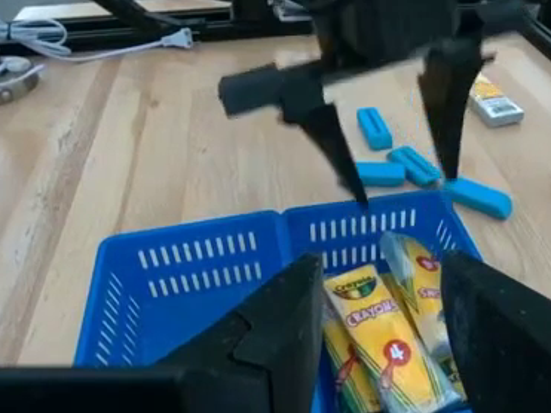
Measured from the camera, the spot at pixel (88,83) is 602 millimeters away.
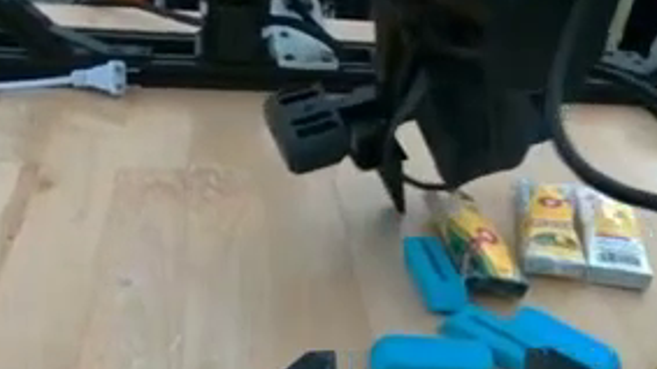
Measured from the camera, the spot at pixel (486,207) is 504 millimeters away.
